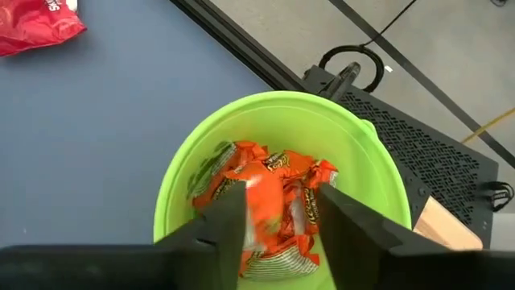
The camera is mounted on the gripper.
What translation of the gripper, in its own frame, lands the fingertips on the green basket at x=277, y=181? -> 0.2 centimeters right, 3.2 centimeters down and 6.8 centimeters forward.
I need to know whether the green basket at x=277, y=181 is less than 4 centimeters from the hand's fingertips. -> No.
